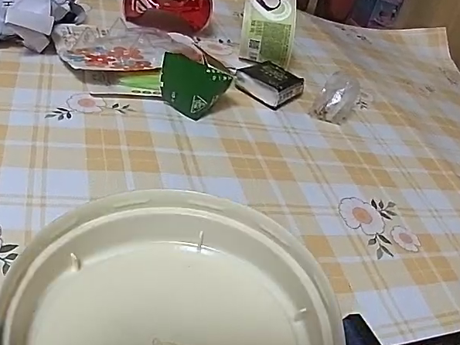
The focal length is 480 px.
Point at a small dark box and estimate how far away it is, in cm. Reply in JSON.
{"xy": [271, 84], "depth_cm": 41.8}
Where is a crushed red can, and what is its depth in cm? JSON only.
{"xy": [167, 3], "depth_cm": 50.3}
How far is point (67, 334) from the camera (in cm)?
11.6
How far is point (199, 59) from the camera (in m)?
0.429
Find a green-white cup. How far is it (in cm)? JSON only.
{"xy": [267, 26], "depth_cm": 45.2}
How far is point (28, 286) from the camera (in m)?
0.117
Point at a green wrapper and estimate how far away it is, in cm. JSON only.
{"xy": [194, 84], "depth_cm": 36.4}
